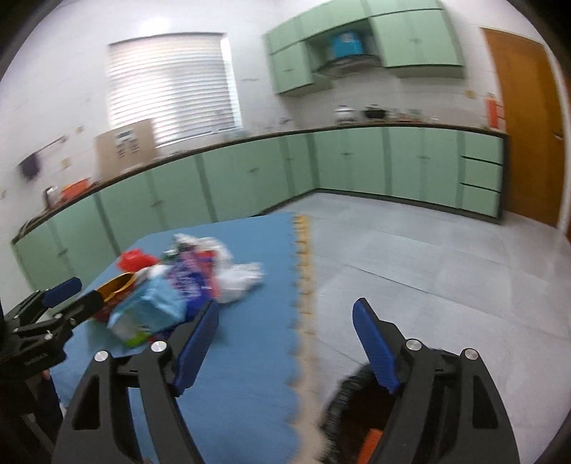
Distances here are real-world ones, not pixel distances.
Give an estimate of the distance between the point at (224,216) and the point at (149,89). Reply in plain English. I get 1.59 m.
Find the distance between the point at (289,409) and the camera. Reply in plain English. Roughly 0.15 m from the viewpoint.
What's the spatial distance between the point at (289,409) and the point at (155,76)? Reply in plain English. I'd say 2.61 m.
